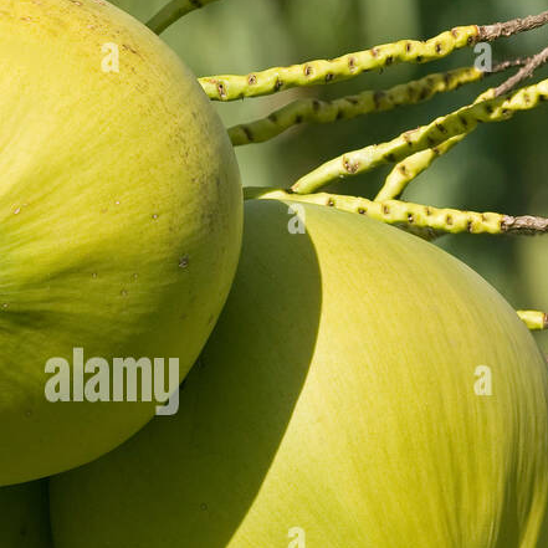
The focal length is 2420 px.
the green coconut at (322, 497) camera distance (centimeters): 86.2
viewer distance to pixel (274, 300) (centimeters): 88.9
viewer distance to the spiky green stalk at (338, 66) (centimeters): 94.6
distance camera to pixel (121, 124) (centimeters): 81.5
